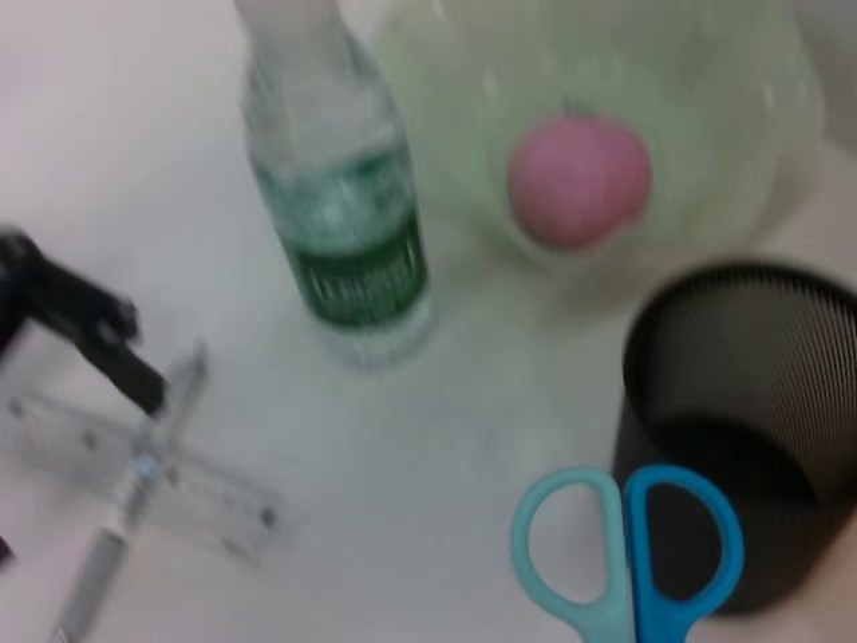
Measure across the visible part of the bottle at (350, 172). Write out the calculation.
Real size ≈ 5.5 cm
Edges: (262, 193), (410, 159)
Apparent size = √((410 - 262)² + (193 - 159)²) = 152 px
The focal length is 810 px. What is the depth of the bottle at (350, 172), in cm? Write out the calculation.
Distance from the camera = focal length × real size / apparent size = 810 × 5.5 / 152 = 29.3 cm
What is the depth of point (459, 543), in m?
0.32
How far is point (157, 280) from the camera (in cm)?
41.3
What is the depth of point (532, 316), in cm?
37.7
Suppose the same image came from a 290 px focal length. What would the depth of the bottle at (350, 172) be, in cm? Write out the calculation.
Distance from the camera = focal length × real size / apparent size = 290 × 5.5 / 152 = 10.5 cm
